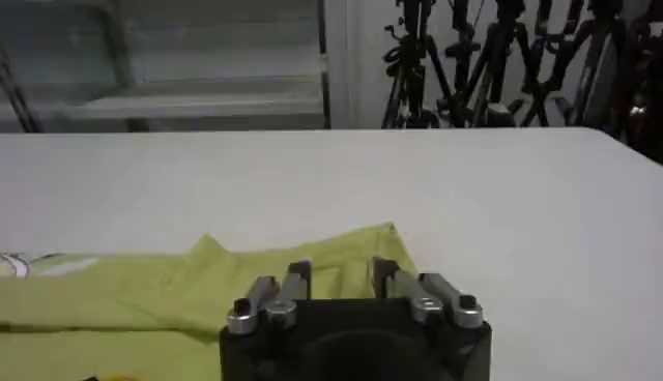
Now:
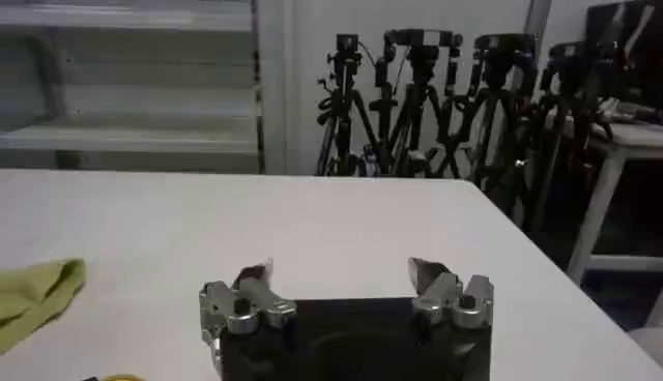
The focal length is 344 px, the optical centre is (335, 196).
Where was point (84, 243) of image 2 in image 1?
[156, 207]
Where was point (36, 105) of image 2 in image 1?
[106, 76]
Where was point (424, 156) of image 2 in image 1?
[506, 110]
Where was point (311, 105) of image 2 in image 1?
[375, 59]
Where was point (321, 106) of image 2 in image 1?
[387, 57]
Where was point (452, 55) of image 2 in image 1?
out of view
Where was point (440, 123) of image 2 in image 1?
[528, 69]
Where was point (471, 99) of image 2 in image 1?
[569, 38]
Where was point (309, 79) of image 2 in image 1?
[373, 28]
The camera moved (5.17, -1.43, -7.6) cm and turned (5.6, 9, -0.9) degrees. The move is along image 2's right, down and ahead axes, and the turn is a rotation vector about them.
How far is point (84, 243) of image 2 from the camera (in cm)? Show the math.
Same point in image 1: (156, 207)
Lens distortion: small
Without the rotation = (156, 207) rotated by (-5.6, -9, 0.9) degrees = (78, 240)
Shift in x = 78 − 84 = -6 px, too small to triangulate
Depth by eye ≈ 42.7 cm
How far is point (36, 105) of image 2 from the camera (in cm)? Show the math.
Same point in image 1: (106, 76)
Lens distortion: small
Without the rotation = (106, 76) rotated by (-5.6, -9, 0.9) degrees = (29, 96)
Shift in y = 96 − 105 = -9 px, too small to triangulate
Depth by eye ≈ 133.7 cm
